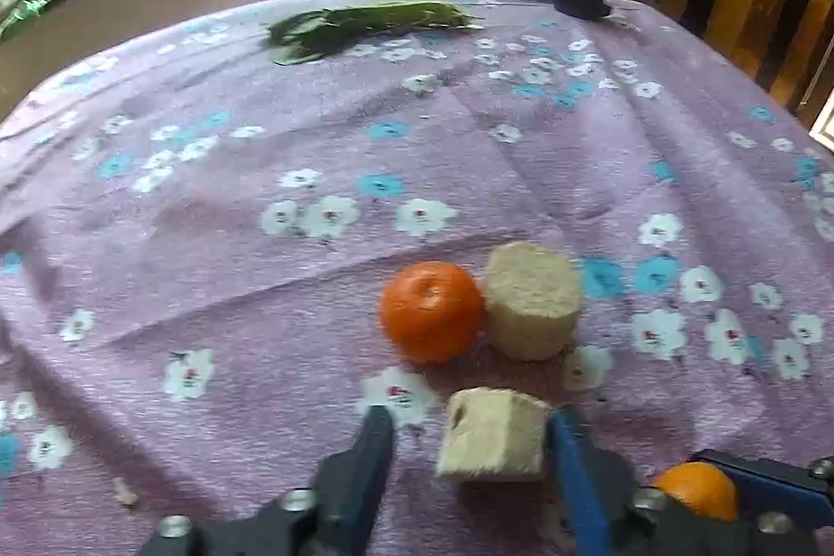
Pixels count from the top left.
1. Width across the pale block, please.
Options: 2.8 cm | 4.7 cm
2.8 cm
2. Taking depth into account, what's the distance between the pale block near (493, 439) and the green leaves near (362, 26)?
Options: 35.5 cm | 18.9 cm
35.5 cm
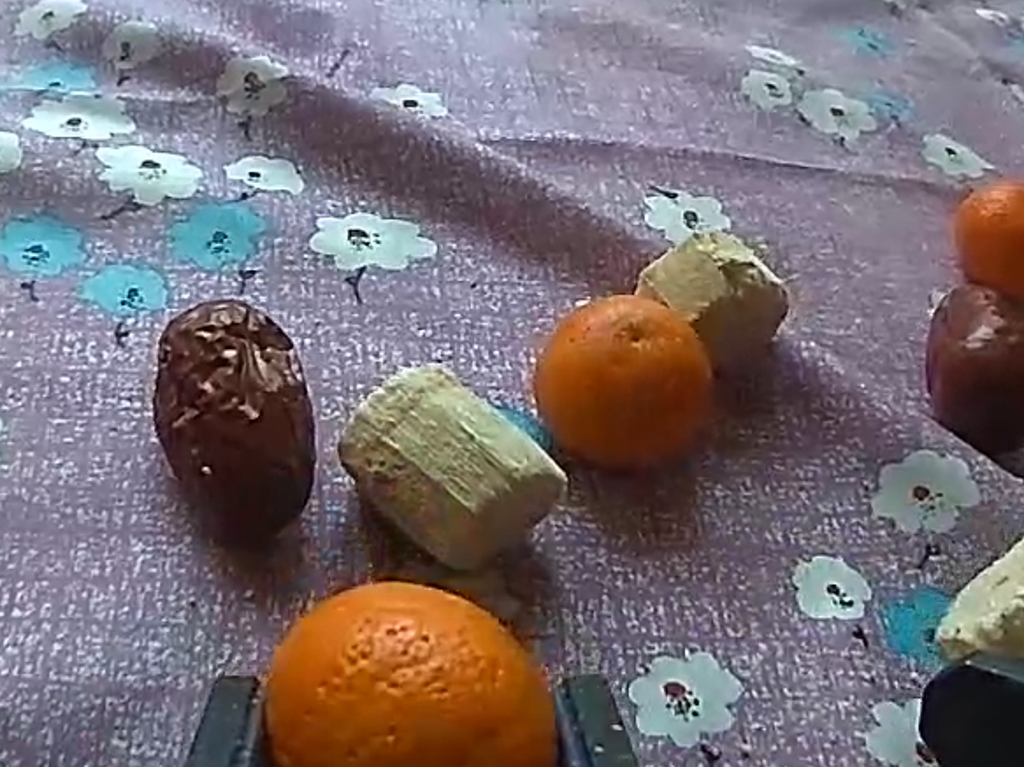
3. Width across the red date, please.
2.8 cm
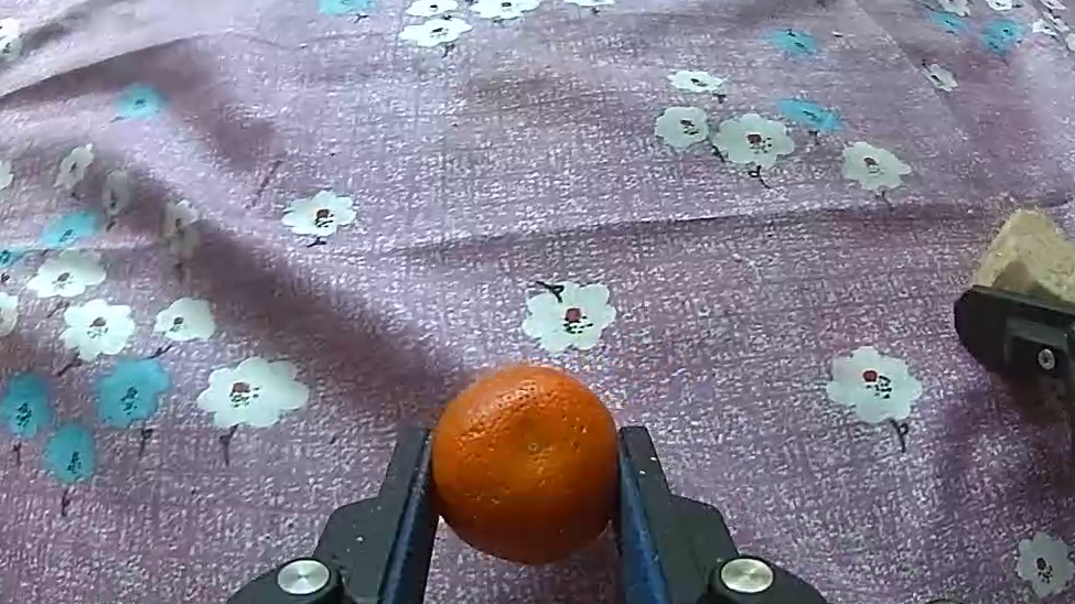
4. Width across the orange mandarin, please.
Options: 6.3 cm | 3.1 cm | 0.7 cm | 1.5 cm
3.1 cm
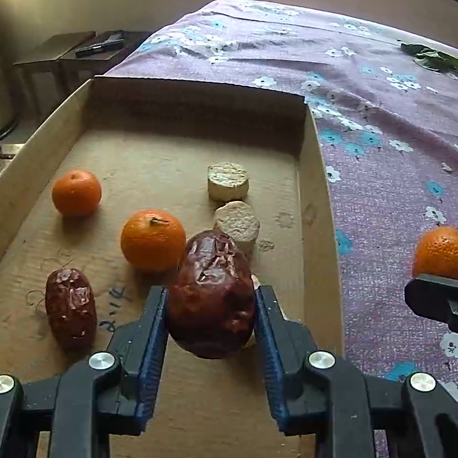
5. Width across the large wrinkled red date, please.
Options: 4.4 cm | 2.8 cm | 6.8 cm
2.8 cm
